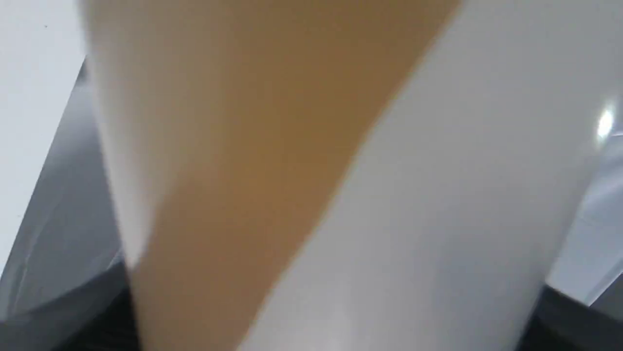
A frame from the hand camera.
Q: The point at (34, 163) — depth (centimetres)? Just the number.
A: 43.2
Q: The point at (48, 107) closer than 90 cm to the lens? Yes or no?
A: yes
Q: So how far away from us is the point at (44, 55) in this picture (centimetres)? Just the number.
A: 35.0
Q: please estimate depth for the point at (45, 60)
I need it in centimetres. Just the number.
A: 35.7
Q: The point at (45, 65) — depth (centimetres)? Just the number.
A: 36.0
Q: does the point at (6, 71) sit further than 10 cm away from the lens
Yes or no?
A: yes
